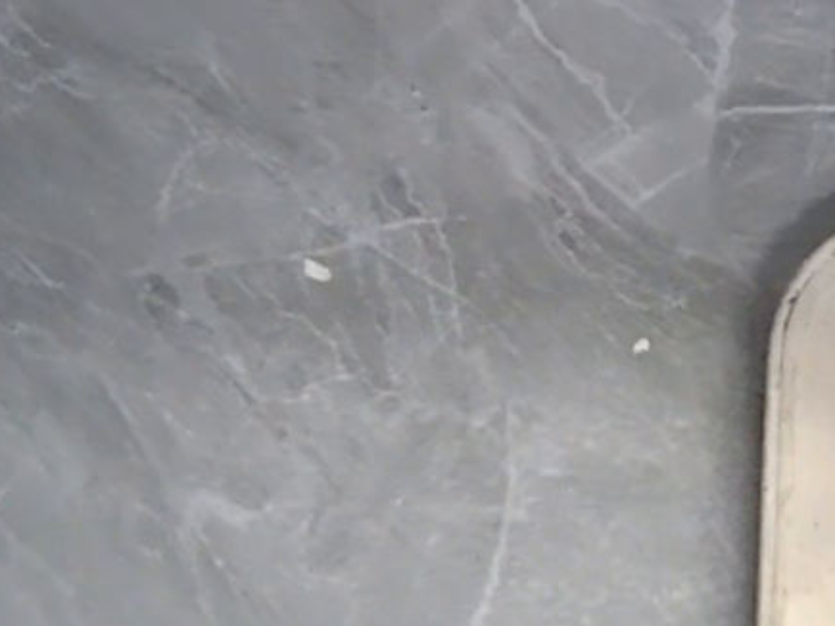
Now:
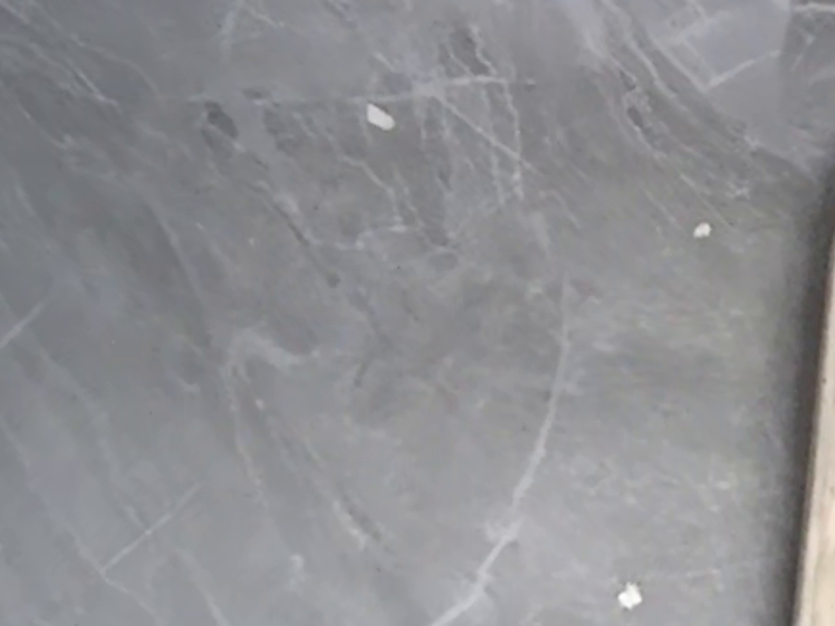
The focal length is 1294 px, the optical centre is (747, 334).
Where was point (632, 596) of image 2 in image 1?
out of view
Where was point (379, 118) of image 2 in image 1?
[316, 271]
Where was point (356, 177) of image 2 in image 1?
[297, 331]
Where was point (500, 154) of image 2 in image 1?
[436, 293]
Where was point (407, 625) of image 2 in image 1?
out of view
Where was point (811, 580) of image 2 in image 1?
out of view
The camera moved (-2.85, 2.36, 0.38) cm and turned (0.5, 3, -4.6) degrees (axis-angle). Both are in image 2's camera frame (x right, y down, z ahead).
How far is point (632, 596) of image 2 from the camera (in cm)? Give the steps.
Match in image 1: out of view, so can't triangulate
Estimated depth ~ 26.5 cm
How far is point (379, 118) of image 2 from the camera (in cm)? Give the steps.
Match in image 1: (316, 271)
Lens distortion: small, but non-square pixels can throw off triangulation
Estimated depth ~ 26.4 cm
